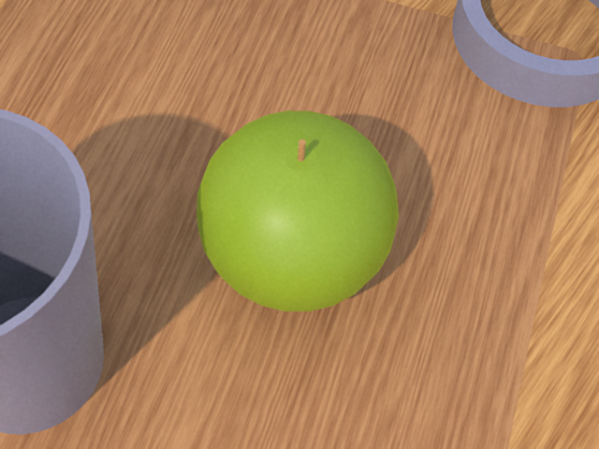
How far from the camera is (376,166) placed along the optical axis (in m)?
0.335

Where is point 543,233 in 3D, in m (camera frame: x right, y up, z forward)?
(0.109, -0.004, 0.398)

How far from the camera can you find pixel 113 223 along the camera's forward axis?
1.285 feet

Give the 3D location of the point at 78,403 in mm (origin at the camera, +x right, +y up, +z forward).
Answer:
(-86, -69, 342)

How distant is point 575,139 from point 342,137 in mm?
148

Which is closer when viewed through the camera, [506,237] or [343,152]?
[343,152]

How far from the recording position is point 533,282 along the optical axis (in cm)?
38.5

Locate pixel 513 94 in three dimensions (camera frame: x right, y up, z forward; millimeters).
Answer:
(105, 64, 434)

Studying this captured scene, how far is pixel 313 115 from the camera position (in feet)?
1.122

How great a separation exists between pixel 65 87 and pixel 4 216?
0.403 ft

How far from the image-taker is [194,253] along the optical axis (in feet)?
1.266

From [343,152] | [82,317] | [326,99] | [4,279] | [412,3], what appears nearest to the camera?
[82,317]

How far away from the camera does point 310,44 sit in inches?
17.67

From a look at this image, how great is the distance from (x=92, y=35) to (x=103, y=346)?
170mm

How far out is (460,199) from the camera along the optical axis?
1.329 ft

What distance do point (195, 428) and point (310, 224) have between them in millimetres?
97

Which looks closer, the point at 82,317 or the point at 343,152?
the point at 82,317

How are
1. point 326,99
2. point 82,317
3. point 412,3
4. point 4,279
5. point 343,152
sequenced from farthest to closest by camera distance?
1. point 412,3
2. point 326,99
3. point 4,279
4. point 343,152
5. point 82,317

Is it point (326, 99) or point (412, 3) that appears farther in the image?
point (412, 3)

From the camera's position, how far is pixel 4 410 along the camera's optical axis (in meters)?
0.305

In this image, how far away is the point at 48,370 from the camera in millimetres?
290

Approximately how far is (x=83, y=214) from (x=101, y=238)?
126 millimetres

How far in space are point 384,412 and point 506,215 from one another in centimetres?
11.1
